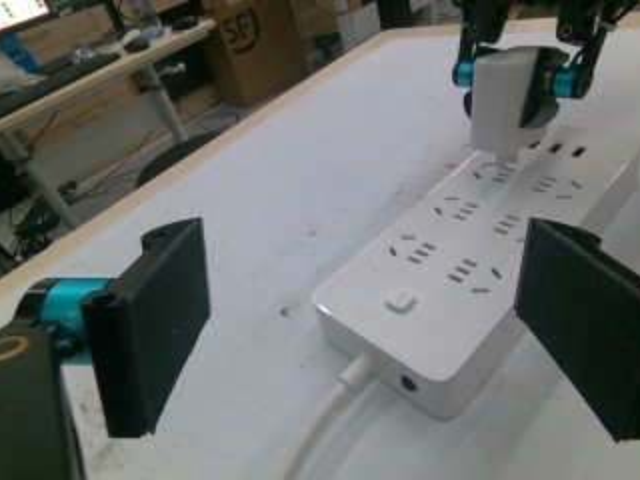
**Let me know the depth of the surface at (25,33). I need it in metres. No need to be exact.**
I'd say 1.96 m.

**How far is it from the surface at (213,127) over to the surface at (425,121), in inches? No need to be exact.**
Estimated: 88 in.

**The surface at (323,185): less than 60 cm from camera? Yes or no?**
yes

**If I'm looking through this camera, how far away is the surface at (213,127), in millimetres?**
Depth: 2480 mm.

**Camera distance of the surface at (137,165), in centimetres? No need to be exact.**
About 236 cm from the camera.

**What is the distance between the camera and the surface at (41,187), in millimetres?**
Approximately 1519 mm.

